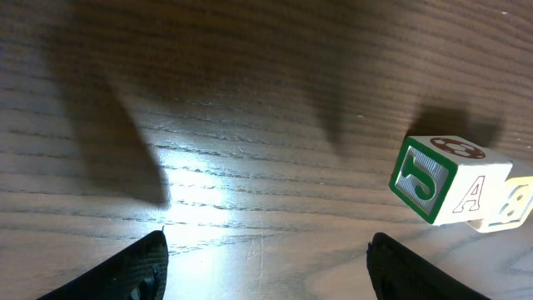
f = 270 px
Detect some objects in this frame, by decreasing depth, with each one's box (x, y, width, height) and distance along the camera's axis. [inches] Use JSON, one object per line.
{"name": "alphabet block", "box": [467, 159, 66, 73], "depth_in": 4.3}
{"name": "alphabet block", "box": [390, 136, 122, 89], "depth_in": 3.6}

